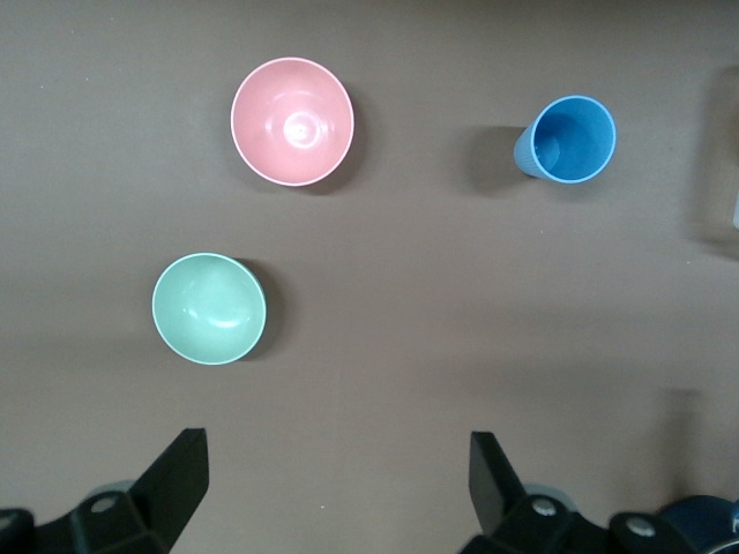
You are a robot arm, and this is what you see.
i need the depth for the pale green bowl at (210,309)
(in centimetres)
57.3 cm
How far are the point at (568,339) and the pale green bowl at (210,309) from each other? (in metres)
0.460 m
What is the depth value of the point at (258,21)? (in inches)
20.4 in
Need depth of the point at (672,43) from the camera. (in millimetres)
510 mm
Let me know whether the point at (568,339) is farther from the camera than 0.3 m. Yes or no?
yes
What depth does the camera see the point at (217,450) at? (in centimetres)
60.8 cm
